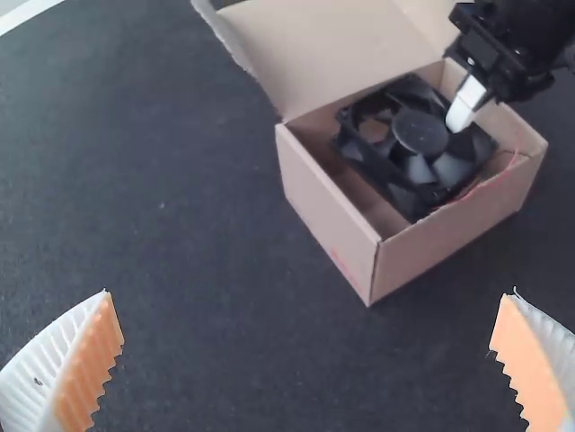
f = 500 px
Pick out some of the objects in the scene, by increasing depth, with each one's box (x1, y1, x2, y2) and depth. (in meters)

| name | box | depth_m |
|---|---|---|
| black cooling fan | [333, 75, 498, 222] | 0.353 |
| brown cardboard box | [192, 0, 547, 305] | 0.381 |

